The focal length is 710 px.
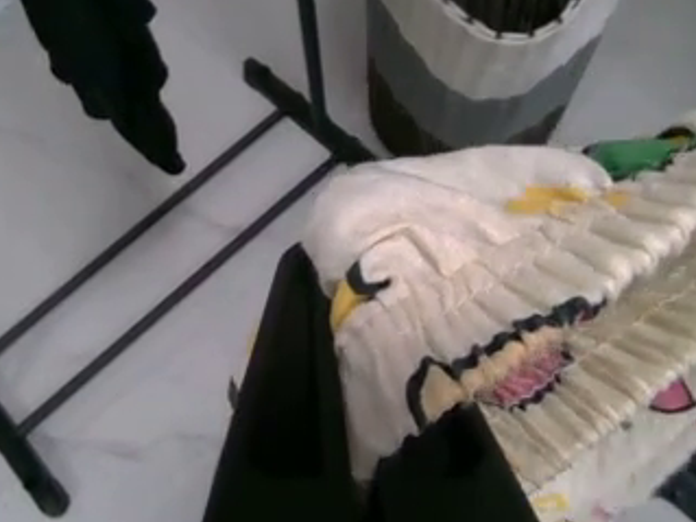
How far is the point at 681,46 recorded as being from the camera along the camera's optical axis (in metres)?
1.308

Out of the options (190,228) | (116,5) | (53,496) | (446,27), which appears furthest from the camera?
(190,228)

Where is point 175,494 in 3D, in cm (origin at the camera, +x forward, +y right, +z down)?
(97.7, -24.4, 33.1)

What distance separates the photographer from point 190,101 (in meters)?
1.291

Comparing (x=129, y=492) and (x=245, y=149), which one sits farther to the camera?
(x=245, y=149)

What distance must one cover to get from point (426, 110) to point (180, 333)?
496mm

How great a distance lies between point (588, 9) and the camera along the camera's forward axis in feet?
2.749

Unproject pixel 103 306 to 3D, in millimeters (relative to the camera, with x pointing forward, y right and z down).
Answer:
(1111, -395, 75)

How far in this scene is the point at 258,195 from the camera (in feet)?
3.930

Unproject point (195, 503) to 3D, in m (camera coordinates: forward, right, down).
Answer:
(0.976, -0.216, 0.342)

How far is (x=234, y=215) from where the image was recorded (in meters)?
1.182

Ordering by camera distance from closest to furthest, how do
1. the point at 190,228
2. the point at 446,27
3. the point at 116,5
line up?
the point at 116,5 < the point at 446,27 < the point at 190,228

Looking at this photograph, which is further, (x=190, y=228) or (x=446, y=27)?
(x=190, y=228)

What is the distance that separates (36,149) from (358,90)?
1.971ft

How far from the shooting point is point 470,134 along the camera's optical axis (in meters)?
1.006

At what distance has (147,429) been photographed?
3.347ft

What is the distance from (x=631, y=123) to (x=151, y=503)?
97.5 centimetres

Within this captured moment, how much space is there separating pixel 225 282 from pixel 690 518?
764 mm

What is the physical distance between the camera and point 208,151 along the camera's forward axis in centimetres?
124.1

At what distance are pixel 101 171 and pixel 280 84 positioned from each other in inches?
13.99

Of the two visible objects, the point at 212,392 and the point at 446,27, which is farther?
the point at 212,392

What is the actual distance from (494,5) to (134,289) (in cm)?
77.9

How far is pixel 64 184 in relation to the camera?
1220 millimetres
